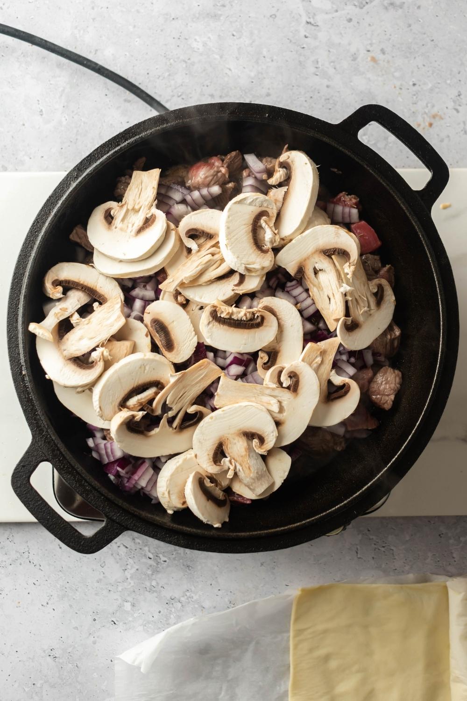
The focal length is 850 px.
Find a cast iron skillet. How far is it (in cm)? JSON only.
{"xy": [413, 317], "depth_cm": 55.9}
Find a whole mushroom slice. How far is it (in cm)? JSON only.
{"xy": [322, 266], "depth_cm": 52.5}
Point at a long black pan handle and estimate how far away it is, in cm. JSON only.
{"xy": [407, 141], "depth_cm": 53.6}
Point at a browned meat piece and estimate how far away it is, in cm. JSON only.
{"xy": [321, 441], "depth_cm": 55.4}
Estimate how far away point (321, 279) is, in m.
0.527
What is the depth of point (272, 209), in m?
0.526
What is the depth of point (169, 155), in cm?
55.8
